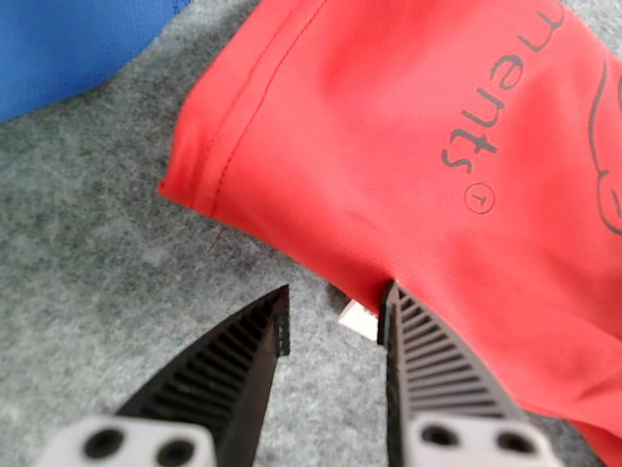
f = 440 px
Query: Say the depth of the small white tag @ 360,319.
[A] 0.15 metres
[B] 0.08 metres
[C] 0.04 metres
[D] 0.28 metres
Result: [A]
Query: Length of the straight line joining pixel 128,443 and the small white tag @ 360,319?
[A] 0.14 metres
[B] 0.09 metres
[C] 0.21 metres
Result: [B]
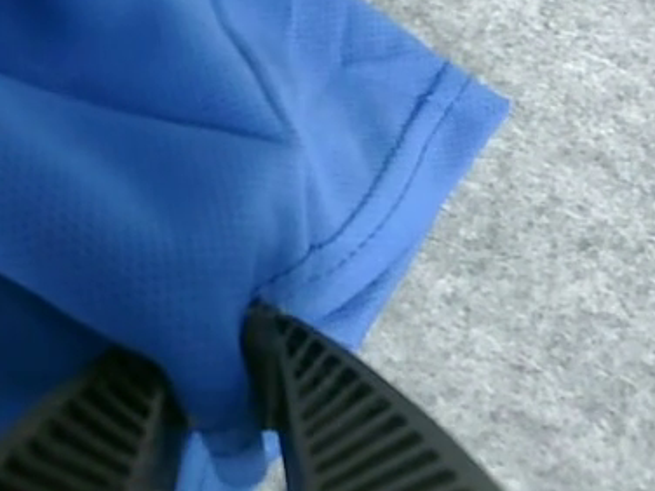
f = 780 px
Query: Say the depth of the blue shirt @ 70,72.
[A] 0.14 metres
[B] 0.30 metres
Result: [A]
Query: Length of the straight line joining pixel 530,56 and pixel 131,380?
[A] 0.26 metres
[B] 0.12 metres
[C] 0.05 metres
[D] 0.02 metres
Result: [B]
